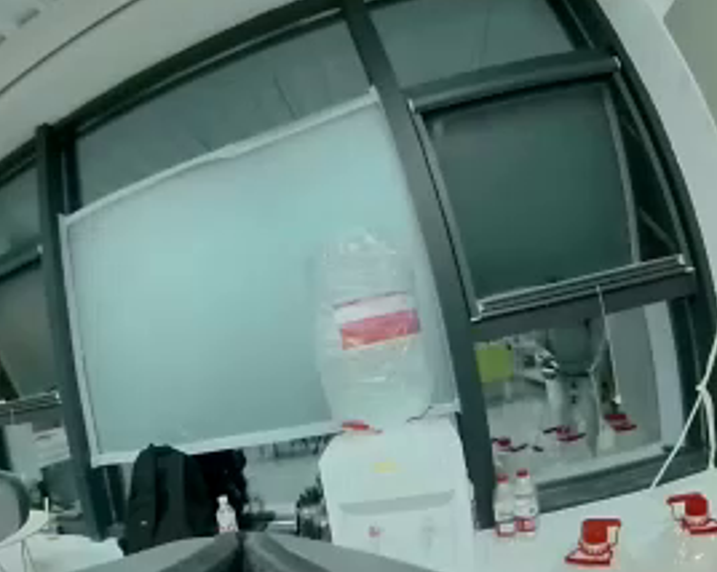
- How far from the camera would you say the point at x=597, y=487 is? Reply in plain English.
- 1.40 m or so.
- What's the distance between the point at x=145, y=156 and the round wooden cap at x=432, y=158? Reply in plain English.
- I can't answer that: there isn't a round wooden cap in the photo.
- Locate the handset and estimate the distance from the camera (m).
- I don't see any handset in this image.
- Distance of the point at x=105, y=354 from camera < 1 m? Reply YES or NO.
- NO
